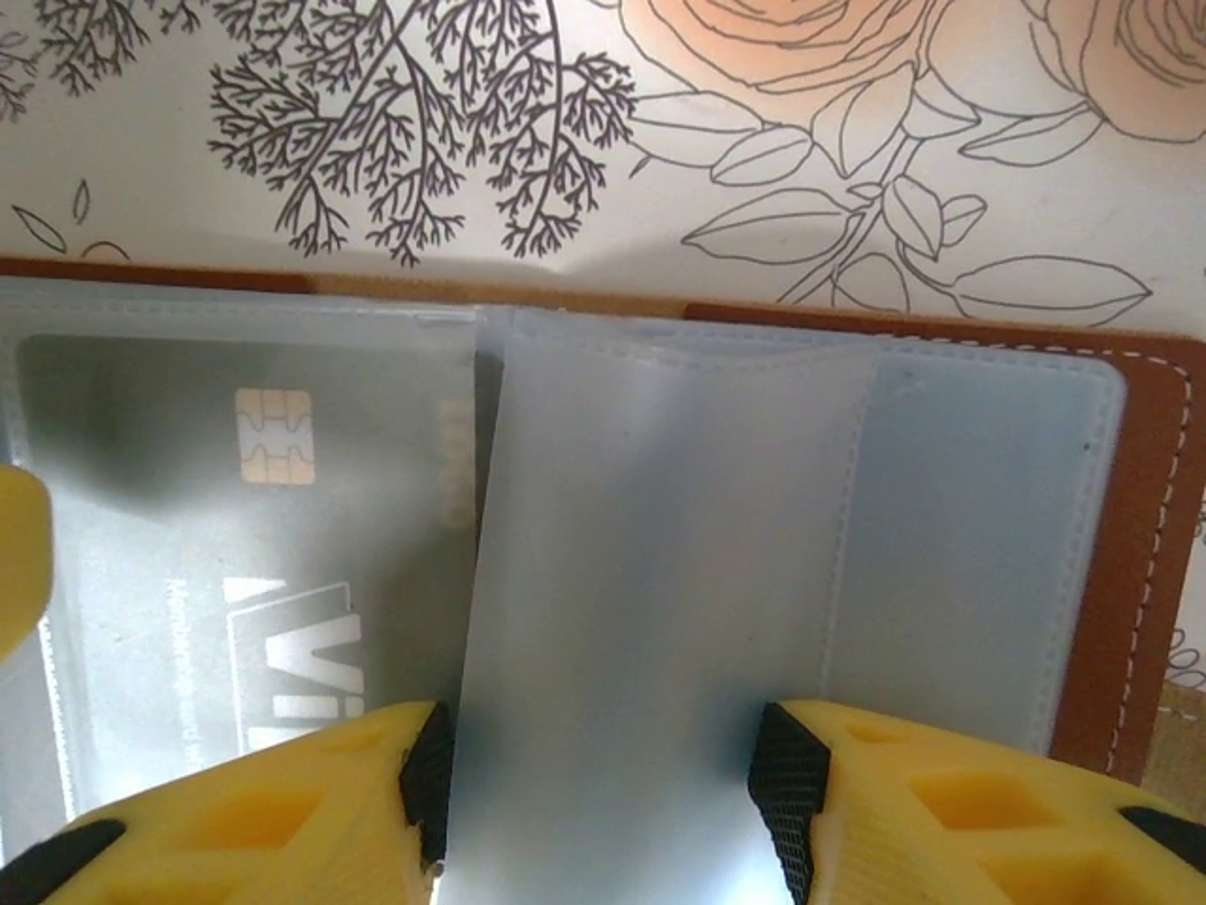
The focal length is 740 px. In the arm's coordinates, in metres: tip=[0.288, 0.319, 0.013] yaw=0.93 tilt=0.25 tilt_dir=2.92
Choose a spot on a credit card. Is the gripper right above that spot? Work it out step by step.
Credit card: at (247, 568)
Going straight down, the gripper lands at: (617, 732)
Gap right in the image ≈ -0.044 m
Gap up in the image ≈ 0.024 m
Image right, in the arm's axes = (cos(yaw), sin(yaw)) = (cos(0.93), sin(0.93)) = (0.598, 0.802)
Image up, in the arm's axes = (-sin(yaw), cos(yaw)) = (-0.802, 0.598)
Move = gap right × image right + gap up × image up = -0.044 × (0.598, 0.802) + 0.024 × (-0.802, 0.598) = (-0.046, -0.021) m
Goal = tip + move = (0.288, 0.319) + (-0.046, -0.021) = (0.242, 0.298) m
Length of the move = √((-0.046)² + (-0.021)²) = 0.051 m
Lined up (within 0.02 m)? 0.051 ≥ 0.02, so no
